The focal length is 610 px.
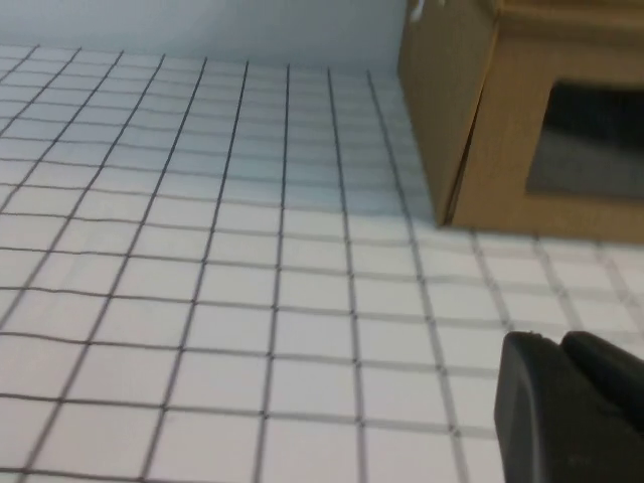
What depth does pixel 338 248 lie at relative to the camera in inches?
15.43

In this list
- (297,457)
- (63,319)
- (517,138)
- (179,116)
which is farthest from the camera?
(179,116)

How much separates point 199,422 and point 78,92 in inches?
15.89

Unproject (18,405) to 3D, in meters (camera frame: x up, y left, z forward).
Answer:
(-0.069, 0.132, 0.268)

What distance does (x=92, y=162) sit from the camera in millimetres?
458

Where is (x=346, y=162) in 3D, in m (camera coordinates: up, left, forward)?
(0.068, -0.018, 0.491)

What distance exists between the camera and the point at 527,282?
380mm

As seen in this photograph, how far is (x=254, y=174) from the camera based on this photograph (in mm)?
463

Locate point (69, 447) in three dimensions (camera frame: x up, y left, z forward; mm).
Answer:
(-82, 104, 253)

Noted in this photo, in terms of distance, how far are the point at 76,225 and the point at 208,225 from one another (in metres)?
0.081

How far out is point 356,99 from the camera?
0.603m

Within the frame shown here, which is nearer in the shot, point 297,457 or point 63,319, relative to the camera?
point 297,457

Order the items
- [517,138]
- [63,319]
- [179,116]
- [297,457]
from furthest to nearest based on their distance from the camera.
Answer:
[179,116] > [517,138] > [63,319] > [297,457]

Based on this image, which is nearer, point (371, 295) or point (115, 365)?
point (115, 365)

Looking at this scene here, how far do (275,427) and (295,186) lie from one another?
21.8cm

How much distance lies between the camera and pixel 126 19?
0.636 meters

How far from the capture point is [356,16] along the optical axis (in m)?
0.634

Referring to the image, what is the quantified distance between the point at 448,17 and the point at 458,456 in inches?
12.65

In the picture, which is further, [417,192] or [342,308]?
[417,192]

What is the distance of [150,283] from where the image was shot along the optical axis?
345 millimetres

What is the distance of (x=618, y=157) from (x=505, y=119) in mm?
82

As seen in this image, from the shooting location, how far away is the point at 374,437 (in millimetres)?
274
